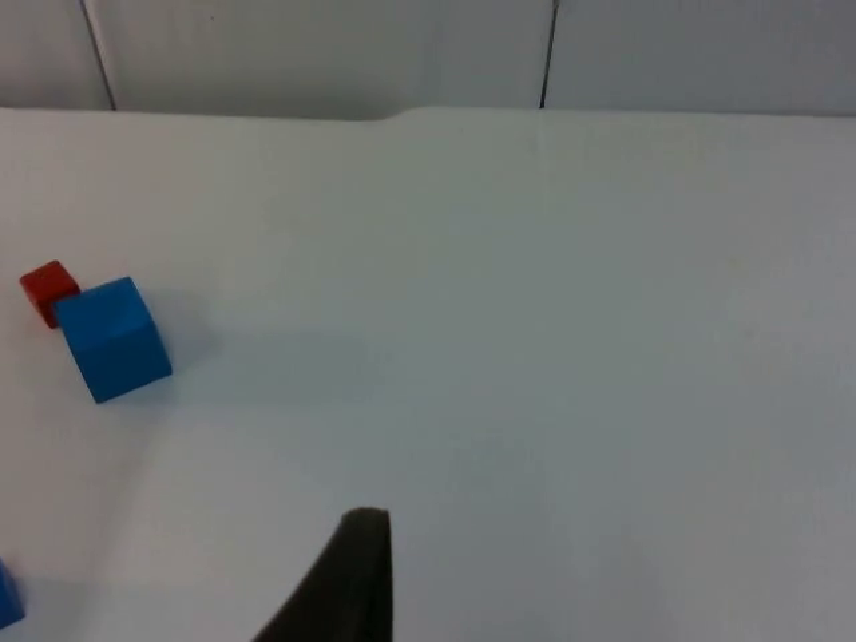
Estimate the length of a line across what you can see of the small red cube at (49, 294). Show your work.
True size ≈ 3.0 cm
Endpoints: (33, 306), (72, 278)
Apparent size = √((72 − 33)² + (306 − 278)²) = 48 px
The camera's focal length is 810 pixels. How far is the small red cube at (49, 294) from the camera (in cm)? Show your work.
Depth = focal length × true size / apparent size = 810 × 3.0 / 48 = 50.6 cm
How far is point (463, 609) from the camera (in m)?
0.427
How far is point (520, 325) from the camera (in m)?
0.567
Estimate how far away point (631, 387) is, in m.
0.530
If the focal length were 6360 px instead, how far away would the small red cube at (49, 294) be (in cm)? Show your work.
Depth = focal length × true size / apparent size = 6360 × 3.0 / 48 = 397.5 cm
